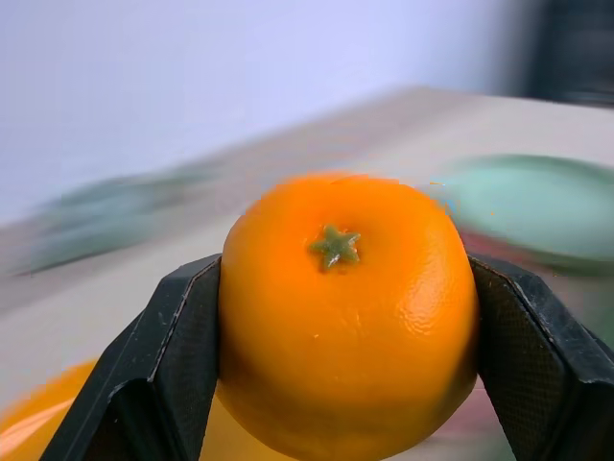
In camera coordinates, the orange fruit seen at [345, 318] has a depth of 7.2 cm.
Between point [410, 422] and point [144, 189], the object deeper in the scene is point [144, 189].
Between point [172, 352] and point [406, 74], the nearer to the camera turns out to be point [172, 352].
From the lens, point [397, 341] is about 7.0 cm away.
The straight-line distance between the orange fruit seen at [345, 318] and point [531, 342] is 3.2 cm.
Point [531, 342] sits 6.4 cm from the camera.
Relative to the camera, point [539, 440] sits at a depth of 6.3 cm.
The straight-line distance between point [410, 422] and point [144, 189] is 47.2 cm.
